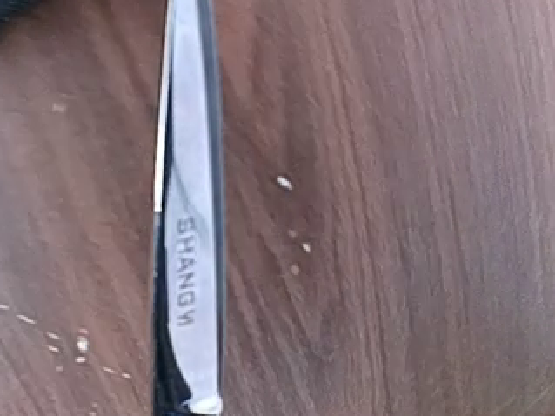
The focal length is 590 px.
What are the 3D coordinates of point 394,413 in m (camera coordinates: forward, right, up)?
(0.212, 0.045, -0.077)

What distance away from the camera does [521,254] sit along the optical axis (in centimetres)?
21.8

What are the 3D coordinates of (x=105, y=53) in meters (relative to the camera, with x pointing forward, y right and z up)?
(0.146, -0.045, 0.040)

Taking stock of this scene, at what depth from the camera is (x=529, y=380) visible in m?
0.239

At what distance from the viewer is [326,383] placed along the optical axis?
197mm

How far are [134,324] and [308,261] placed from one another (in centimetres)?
5.6

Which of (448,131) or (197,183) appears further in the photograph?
(448,131)

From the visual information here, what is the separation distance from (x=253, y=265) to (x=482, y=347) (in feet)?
0.351

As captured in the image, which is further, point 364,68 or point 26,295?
point 364,68

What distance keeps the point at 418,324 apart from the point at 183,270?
140mm

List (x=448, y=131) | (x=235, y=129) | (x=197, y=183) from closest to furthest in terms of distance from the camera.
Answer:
(x=197, y=183) → (x=235, y=129) → (x=448, y=131)

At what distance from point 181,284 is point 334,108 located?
0.333 ft

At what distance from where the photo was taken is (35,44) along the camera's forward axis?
0.138 meters

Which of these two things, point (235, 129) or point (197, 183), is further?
point (235, 129)

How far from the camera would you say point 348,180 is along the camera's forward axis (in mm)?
181

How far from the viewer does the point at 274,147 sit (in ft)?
0.555

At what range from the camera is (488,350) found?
223 millimetres

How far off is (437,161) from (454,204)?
18 millimetres

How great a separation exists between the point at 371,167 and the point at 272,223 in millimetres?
36

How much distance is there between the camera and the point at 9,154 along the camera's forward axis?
0.142m

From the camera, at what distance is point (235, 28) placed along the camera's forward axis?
0.515ft

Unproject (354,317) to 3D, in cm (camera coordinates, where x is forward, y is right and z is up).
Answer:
(19.4, 2.6, -3.6)

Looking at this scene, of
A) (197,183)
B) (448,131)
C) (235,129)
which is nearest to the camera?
(197,183)
